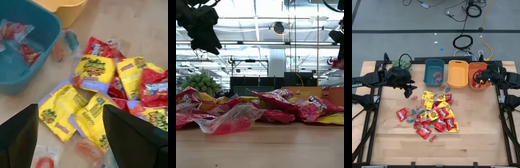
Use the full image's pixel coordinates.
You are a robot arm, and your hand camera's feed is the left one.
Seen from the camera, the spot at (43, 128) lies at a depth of 0.273 meters.
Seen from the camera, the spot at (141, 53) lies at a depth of 0.408 meters.
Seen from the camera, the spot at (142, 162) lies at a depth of 0.073 meters.
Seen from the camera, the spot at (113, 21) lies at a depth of 0.429 meters.
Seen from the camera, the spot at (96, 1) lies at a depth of 0.445 meters.
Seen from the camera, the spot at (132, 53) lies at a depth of 0.401 meters.
